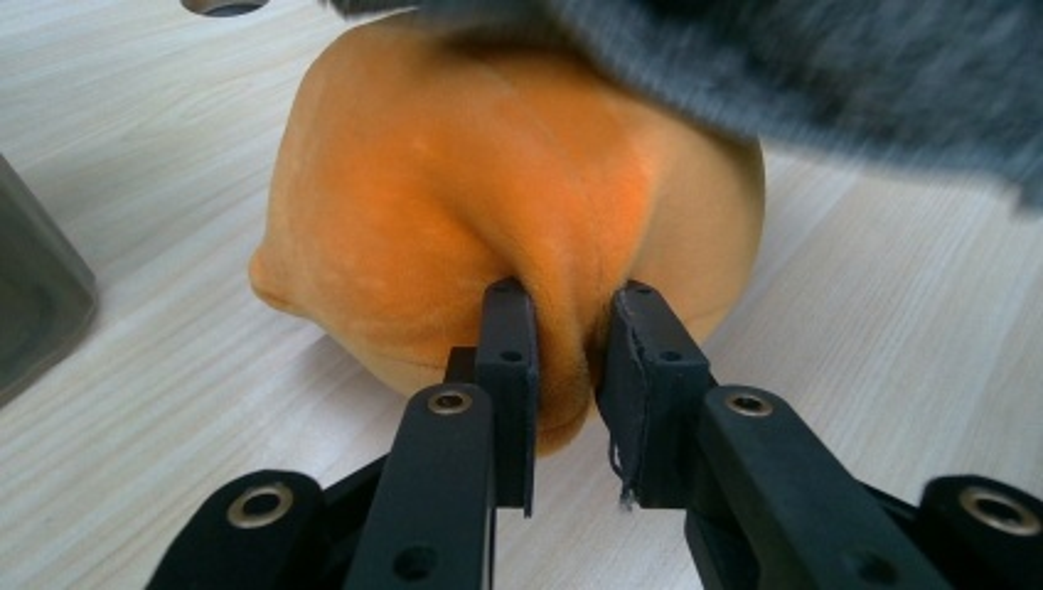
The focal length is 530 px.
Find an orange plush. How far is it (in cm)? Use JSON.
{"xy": [475, 168], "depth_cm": 8.7}
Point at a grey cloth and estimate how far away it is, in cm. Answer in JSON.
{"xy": [896, 82], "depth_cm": 9.2}
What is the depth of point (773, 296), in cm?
21.4
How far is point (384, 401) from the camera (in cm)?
17.5
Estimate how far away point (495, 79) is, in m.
0.09
